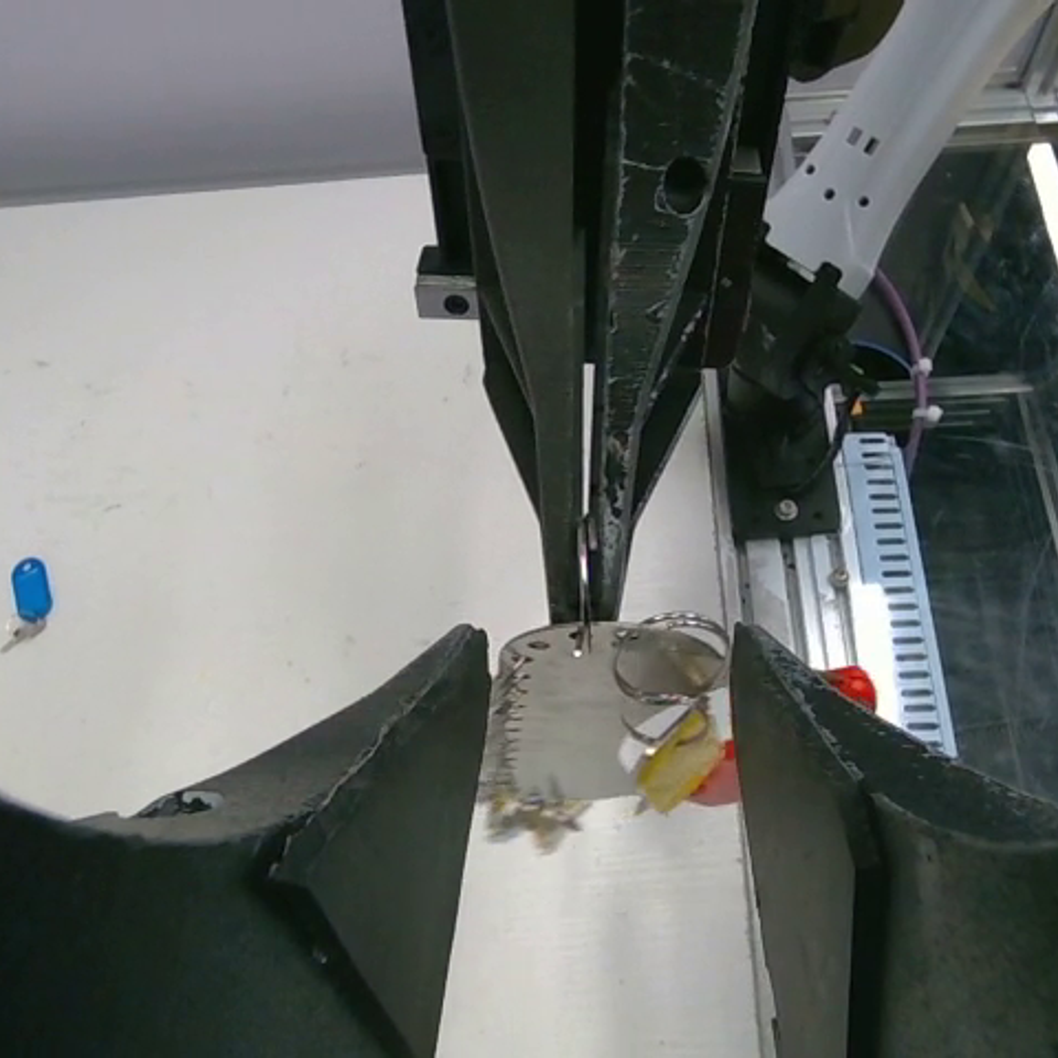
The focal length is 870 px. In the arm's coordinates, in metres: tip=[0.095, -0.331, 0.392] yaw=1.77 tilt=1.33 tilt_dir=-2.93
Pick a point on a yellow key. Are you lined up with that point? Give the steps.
Yellow key: at (673, 768)
Where the gripper would land if it went straight down: (619, 675)
Gap right in the picture ≈ 0.010 m
Gap up in the picture ≈ -0.013 m
Picture right, in the arm's axes = (cos(yaw), sin(yaw)) = (cos(1.77), sin(1.77)) = (-0.198, 0.980)
Picture up, in the arm's axes = (-sin(yaw), cos(yaw)) = (-0.980, -0.198)
Move = gap right × picture right + gap up × picture up = 0.010 × (-0.198, 0.980) + (-0.013) × (-0.980, -0.198) = (0.011, 0.012) m
New position = tip + move = (0.095, -0.331) + (0.011, 0.012) = (0.106, -0.319) m
Length of the move = √(0.011² + 0.012²) = 0.016 m
Lined up (within 0.02 m)? 0.016 < 0.02, so yes
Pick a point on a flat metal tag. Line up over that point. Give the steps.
Flat metal tag: at (549, 724)
Where the gripper would land if it went straight down: (619, 675)
Gap right in the picture ≈ -0.015 m
Gap up in the picture ≈ -0.007 m
Picture right, in the arm's axes = (cos(yaw), sin(yaw)) = (cos(1.77), sin(1.77)) = (-0.198, 0.980)
Picture up, in the arm's axes = (-sin(yaw), cos(yaw)) = (-0.980, -0.198)
Move = gap right × picture right + gap up × picture up = -0.015 × (-0.198, 0.980) + (-0.007) × (-0.980, -0.198) = (0.010, -0.013) m
New position = tip + move = (0.095, -0.331) + (0.010, -0.013) = (0.105, -0.344) m
Length of the move = √(0.010² + (-0.013)²) = 0.016 m
Already lined up (within 0.02 m)? 0.016 < 0.02, so yes
